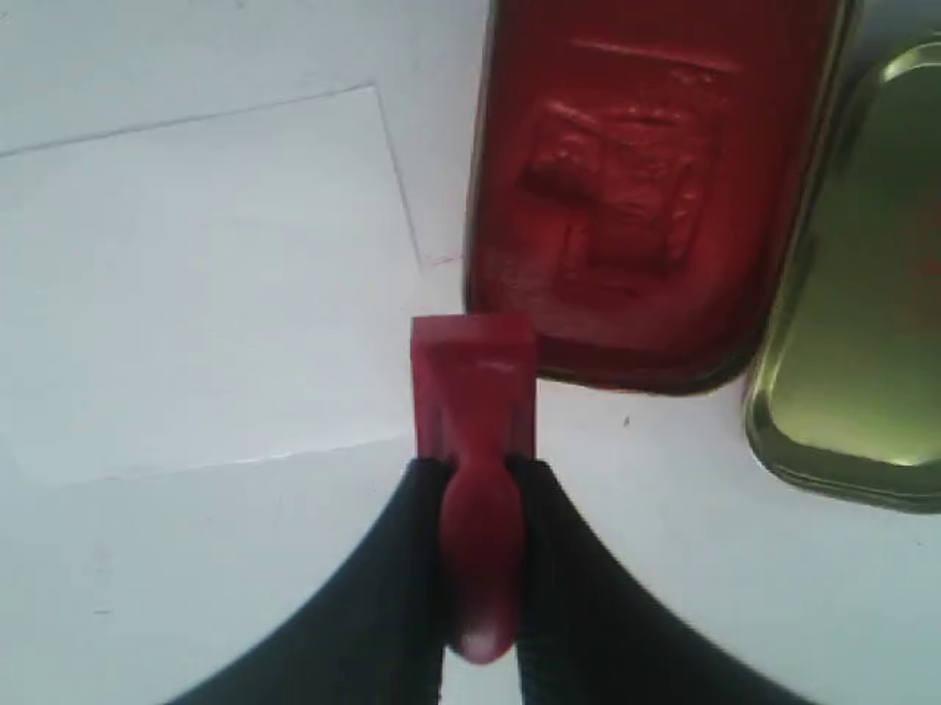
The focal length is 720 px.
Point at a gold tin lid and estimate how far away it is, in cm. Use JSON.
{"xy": [860, 294], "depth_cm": 21.0}
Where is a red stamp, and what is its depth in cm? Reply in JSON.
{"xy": [474, 388], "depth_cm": 10.9}
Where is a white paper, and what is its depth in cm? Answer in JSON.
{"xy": [208, 281], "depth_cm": 21.7}
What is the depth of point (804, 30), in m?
0.18
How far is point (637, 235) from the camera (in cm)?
19.7
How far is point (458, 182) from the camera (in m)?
0.20
